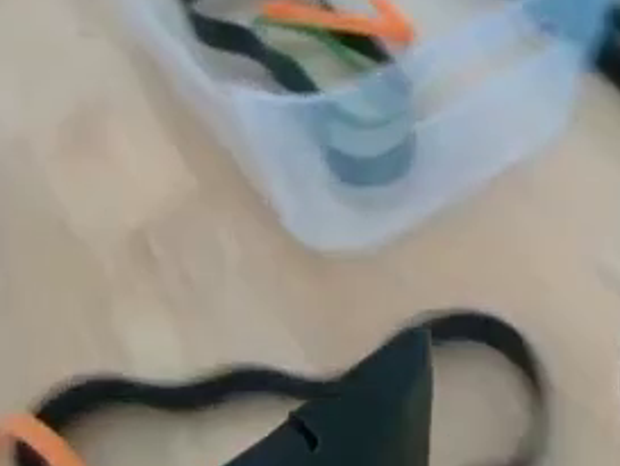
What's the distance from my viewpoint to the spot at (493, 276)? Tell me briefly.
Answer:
The estimated depth of the spot at (493, 276) from the camera is 23.4 cm.
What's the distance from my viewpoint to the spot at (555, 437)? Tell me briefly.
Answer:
The estimated depth of the spot at (555, 437) from the camera is 19.9 cm.
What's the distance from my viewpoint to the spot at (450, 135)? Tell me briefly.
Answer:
The estimated depth of the spot at (450, 135) from the camera is 22.0 cm.
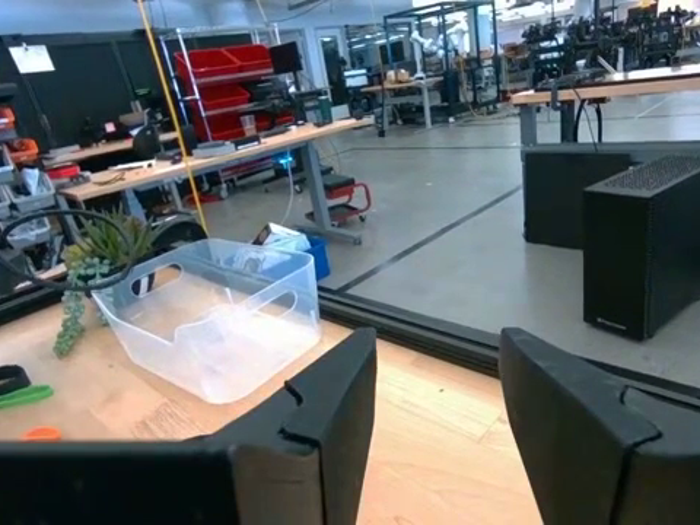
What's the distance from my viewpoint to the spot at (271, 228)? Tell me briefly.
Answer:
The estimated depth of the spot at (271, 228) from the camera is 273.9 cm.
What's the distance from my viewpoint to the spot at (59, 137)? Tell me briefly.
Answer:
The estimated depth of the spot at (59, 137) from the camera is 388.7 cm.
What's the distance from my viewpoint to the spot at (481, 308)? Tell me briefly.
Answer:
The estimated depth of the spot at (481, 308) from the camera is 204.7 cm.
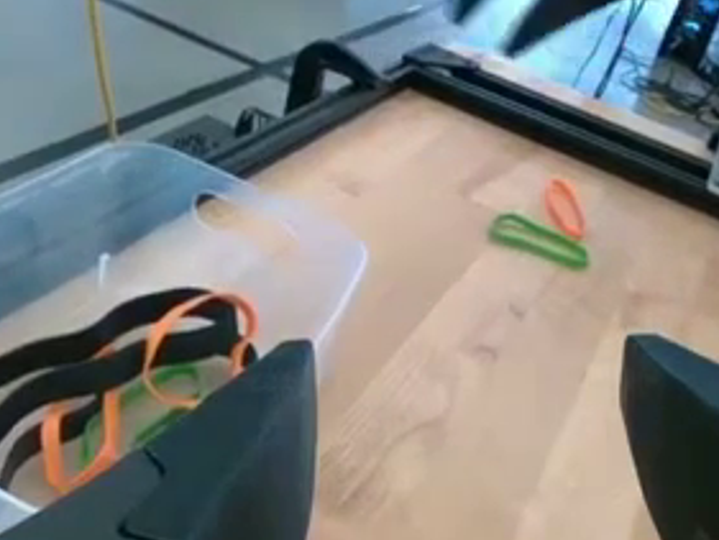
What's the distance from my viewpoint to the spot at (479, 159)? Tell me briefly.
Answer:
The estimated depth of the spot at (479, 159) from the camera is 66.5 cm.
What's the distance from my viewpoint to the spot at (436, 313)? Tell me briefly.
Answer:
The estimated depth of the spot at (436, 313) from the camera is 48.1 cm.
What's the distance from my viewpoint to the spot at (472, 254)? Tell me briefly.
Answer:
The estimated depth of the spot at (472, 254) from the camera is 54.3 cm.
